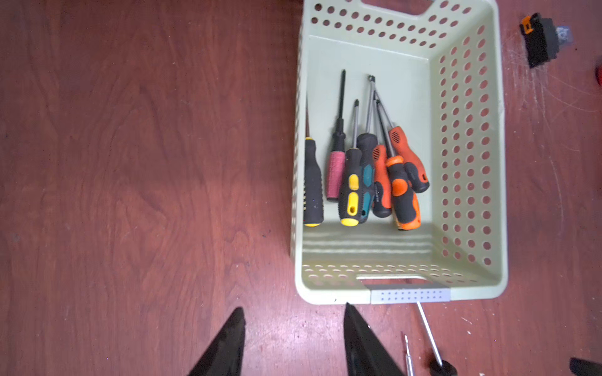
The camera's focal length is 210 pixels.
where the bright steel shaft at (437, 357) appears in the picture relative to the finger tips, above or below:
Below.
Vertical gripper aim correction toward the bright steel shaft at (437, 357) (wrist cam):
Down.
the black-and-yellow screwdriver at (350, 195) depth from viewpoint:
8.6 inches.
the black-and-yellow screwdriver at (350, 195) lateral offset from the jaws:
2.2 inches to the right.
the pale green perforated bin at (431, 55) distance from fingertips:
14.3 inches.
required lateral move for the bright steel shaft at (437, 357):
Right.
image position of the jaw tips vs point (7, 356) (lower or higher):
Higher.
